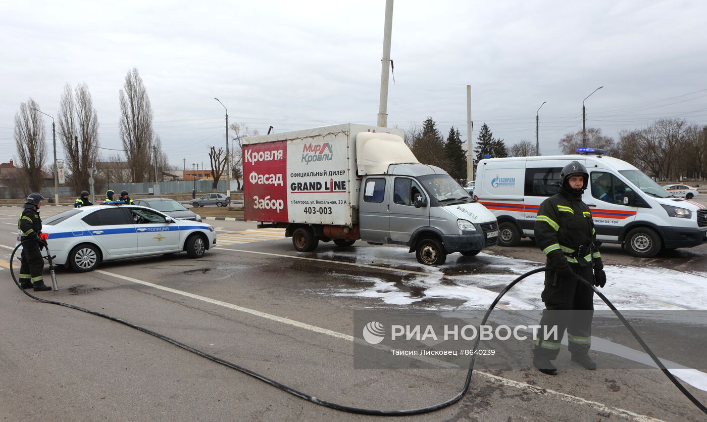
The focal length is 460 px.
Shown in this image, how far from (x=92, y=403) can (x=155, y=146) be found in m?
67.7

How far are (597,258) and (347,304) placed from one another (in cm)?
348

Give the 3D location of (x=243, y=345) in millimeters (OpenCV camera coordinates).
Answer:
(-1201, 1469, 5000)

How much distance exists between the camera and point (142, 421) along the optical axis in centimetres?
339

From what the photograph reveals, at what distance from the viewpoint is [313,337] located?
522 centimetres

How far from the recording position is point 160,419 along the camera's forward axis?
3.42 meters

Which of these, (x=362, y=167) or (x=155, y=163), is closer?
(x=362, y=167)

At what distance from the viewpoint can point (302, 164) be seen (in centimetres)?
1159

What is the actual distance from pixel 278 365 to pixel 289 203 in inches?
307

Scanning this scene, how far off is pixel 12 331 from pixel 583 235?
658 centimetres

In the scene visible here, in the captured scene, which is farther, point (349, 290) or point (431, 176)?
point (431, 176)

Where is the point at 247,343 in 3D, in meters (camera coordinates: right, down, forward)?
(-1.17, 1.47, 5.05)

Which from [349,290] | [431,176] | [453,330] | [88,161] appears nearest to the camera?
[453,330]

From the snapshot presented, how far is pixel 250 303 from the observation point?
6.81 metres

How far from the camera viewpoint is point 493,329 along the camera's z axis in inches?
215

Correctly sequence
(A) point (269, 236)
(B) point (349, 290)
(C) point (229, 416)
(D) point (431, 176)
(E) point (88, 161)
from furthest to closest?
(E) point (88, 161)
(A) point (269, 236)
(D) point (431, 176)
(B) point (349, 290)
(C) point (229, 416)

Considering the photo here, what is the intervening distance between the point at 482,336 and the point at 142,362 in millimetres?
3629

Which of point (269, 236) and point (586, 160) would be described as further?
point (269, 236)

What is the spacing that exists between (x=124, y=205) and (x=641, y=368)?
1027cm

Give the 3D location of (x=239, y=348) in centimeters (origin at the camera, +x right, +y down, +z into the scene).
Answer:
(-123, 147, 491)

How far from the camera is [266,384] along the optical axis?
4.02m

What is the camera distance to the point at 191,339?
5.22 meters

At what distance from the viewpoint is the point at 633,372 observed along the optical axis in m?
4.22
